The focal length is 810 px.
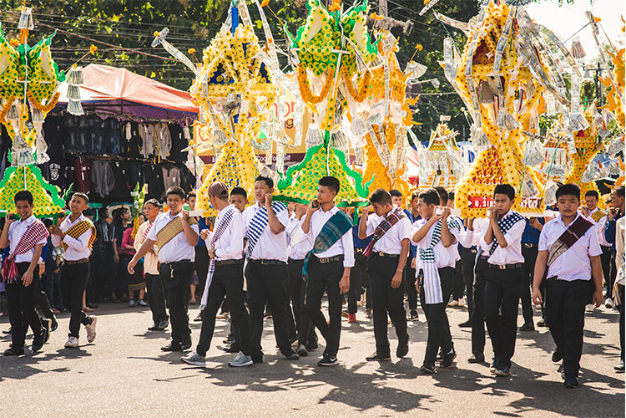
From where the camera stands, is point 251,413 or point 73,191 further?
point 73,191

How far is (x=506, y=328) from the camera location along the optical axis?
7.71 meters

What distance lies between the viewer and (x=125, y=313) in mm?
13875

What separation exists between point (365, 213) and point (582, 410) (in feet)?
12.2

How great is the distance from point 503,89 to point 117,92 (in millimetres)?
9245

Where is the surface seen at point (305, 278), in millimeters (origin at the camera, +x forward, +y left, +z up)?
(8578, 75, -738)

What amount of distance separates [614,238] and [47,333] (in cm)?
722

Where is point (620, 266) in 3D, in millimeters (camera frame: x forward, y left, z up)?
(7512, -2851, -530)

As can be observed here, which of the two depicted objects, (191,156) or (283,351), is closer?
(283,351)

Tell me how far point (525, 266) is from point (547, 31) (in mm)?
2858

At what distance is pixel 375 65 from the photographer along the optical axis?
9805mm

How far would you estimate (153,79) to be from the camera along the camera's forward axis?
83.1 ft

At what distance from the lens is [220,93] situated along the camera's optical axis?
10648mm

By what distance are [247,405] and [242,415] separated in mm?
305

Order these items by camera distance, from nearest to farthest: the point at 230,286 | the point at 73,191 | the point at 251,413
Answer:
1. the point at 251,413
2. the point at 230,286
3. the point at 73,191

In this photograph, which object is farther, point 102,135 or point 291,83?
point 102,135

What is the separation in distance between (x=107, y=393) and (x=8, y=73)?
221 inches

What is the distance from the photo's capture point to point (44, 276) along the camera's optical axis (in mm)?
13727

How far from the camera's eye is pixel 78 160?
16641mm

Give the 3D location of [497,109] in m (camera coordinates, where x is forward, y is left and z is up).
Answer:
(9.17, -2.08, 1.13)

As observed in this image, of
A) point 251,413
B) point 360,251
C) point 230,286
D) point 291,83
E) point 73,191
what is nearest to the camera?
point 251,413

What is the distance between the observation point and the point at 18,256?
9211mm

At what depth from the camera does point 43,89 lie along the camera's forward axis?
1110 centimetres
